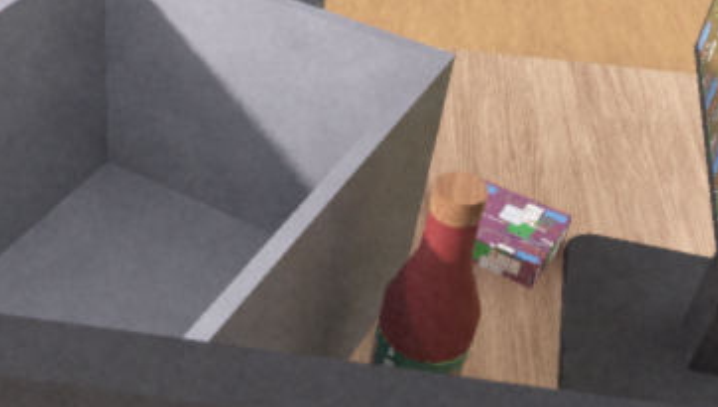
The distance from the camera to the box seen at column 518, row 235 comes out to 93.4 cm.
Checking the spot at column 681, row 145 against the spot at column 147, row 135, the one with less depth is the spot at column 147, row 135.
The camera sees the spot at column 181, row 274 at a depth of 87.8 cm.
